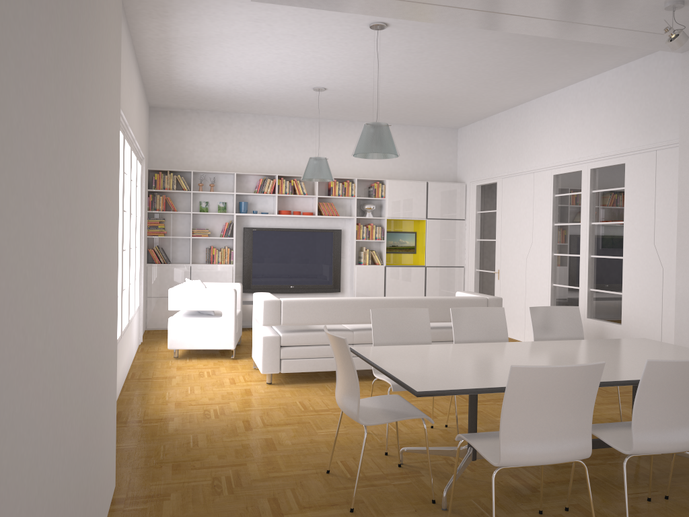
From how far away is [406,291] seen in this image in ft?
33.7

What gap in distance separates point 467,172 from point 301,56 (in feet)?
15.4

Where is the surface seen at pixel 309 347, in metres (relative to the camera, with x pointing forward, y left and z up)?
(5.95, 0.35, -1.01)

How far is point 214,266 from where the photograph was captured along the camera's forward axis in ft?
30.9

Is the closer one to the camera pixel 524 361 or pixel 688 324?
pixel 524 361

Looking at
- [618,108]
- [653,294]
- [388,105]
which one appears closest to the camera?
[653,294]

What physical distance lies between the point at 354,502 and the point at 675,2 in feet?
14.1

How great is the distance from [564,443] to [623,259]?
4.67 meters

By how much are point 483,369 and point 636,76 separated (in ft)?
15.7

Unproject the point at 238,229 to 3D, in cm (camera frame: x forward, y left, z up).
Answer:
(980, 174, 26)

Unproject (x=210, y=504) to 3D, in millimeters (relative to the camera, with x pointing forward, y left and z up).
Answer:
(3245, 730, -1406)

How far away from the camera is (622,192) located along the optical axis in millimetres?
6856

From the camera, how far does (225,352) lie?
7.52m

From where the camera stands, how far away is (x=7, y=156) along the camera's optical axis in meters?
1.25

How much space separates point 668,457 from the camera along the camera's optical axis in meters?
4.09

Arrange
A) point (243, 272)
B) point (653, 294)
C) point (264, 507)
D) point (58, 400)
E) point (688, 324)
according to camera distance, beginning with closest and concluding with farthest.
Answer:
point (58, 400) → point (264, 507) → point (688, 324) → point (653, 294) → point (243, 272)

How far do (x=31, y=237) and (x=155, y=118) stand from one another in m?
8.61

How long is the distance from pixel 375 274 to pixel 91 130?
26.1 feet

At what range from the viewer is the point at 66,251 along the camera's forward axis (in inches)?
74.9

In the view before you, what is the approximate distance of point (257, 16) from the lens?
18.1 feet

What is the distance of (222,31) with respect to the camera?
5.94 metres

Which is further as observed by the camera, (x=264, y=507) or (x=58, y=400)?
(x=264, y=507)

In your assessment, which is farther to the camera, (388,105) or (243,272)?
(243,272)
